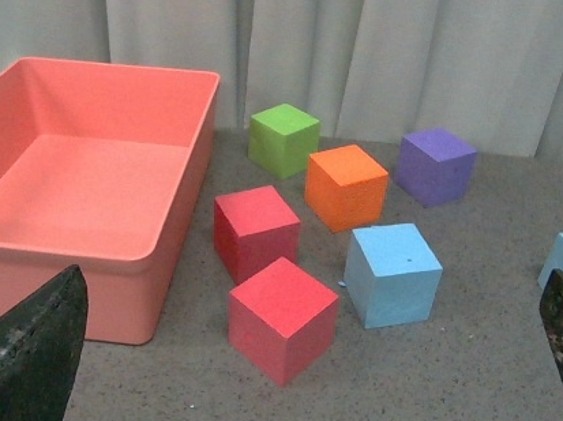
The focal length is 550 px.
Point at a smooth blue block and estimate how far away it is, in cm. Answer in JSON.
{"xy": [391, 267], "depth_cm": 43.2}
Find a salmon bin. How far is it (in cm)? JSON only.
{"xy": [71, 162], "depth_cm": 64.2}
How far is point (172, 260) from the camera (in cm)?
46.3
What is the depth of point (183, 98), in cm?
65.0
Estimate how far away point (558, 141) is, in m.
0.716
